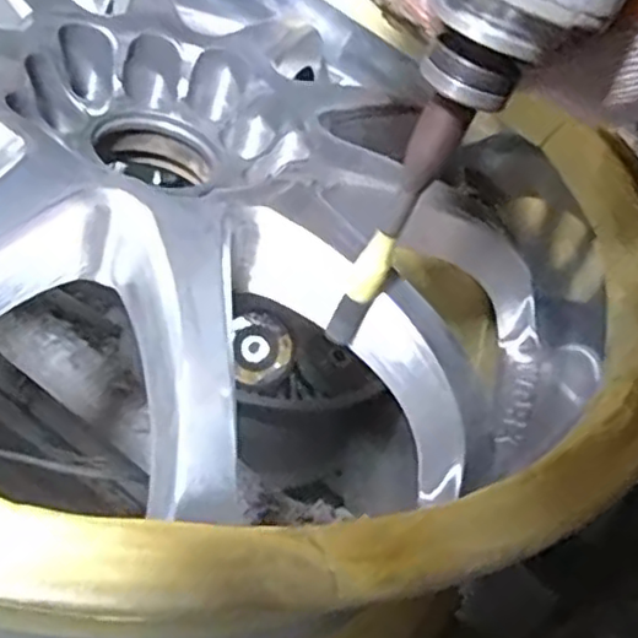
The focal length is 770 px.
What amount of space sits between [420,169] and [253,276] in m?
0.092

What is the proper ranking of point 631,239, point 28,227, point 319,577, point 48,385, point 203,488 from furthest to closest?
point 48,385 > point 631,239 > point 28,227 > point 203,488 > point 319,577

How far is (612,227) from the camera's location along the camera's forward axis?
39.2cm

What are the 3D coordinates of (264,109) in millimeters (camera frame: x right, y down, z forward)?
(-29, -107, 392)

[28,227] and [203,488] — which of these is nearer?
[203,488]

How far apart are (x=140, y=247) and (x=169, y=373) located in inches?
2.17

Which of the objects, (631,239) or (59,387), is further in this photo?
(59,387)

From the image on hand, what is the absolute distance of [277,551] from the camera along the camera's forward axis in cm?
18.6

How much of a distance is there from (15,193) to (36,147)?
0.029m

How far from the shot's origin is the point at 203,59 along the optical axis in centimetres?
40.3

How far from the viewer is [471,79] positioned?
240 millimetres

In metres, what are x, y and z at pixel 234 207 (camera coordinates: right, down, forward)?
(-0.035, -0.045, 0.311)

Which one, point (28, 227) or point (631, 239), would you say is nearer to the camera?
point (28, 227)

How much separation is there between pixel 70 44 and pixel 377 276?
20.5 cm

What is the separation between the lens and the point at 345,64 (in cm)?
53.5

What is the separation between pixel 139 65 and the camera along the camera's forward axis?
0.403 metres

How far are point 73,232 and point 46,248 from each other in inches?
0.55

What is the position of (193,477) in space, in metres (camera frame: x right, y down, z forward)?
(-0.041, 0.051, 0.244)

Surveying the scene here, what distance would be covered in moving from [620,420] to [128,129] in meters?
0.268

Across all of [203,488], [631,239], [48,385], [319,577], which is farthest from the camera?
[48,385]

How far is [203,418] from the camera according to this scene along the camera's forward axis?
0.248 meters

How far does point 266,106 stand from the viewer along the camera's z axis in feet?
1.285

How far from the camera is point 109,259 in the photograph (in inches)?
11.68
